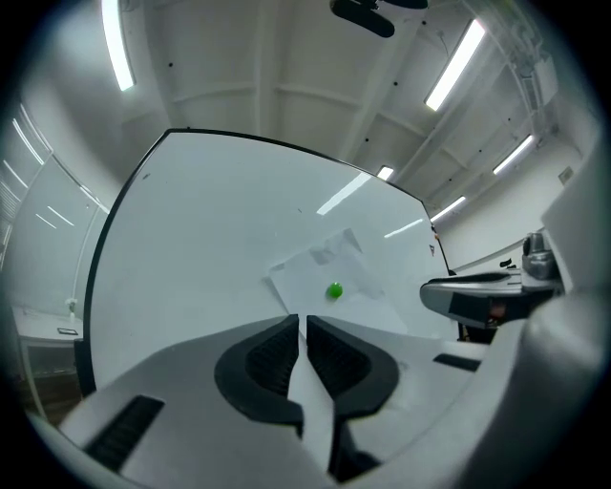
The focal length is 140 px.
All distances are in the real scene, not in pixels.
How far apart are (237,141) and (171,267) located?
0.383m

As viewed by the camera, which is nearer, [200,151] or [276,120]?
[200,151]

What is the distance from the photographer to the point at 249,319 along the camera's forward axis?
0.679 ft

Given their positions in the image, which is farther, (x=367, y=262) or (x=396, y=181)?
(x=396, y=181)

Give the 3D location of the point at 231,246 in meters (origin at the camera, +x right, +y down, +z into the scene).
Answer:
(-0.132, 0.004, 0.241)

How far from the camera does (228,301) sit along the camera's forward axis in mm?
206

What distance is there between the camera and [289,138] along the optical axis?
7.696 ft

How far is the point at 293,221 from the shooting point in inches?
12.18

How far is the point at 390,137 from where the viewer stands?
7.157ft

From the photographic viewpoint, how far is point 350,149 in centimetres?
244.4

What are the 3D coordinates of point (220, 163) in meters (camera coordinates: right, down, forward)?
(-0.213, -0.202, 0.301)

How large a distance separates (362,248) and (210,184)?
39.0 cm

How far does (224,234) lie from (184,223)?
0.084 m

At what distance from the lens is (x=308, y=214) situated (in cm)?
33.3

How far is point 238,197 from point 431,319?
69.0cm

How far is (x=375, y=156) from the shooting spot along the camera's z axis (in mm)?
2649

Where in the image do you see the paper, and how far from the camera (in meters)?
(315, 272), 0.279 meters

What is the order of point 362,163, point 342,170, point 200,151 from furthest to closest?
1. point 362,163
2. point 342,170
3. point 200,151
